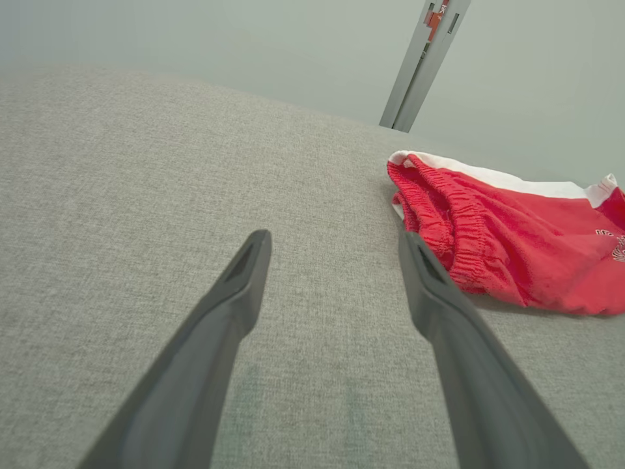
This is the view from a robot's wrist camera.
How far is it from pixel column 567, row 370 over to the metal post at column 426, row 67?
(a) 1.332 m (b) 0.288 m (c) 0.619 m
(c) 0.619 m
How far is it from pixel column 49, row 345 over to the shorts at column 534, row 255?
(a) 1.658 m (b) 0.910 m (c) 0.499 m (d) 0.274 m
(d) 0.274 m
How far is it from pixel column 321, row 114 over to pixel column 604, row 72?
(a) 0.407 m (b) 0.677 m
(b) 0.677 m
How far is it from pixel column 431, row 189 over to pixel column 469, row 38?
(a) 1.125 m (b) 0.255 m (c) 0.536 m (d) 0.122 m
(c) 0.536 m
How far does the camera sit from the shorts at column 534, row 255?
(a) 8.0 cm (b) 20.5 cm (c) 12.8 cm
(b) 20.5 cm
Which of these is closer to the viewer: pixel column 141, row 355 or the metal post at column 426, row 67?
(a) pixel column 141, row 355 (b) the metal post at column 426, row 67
(a) pixel column 141, row 355
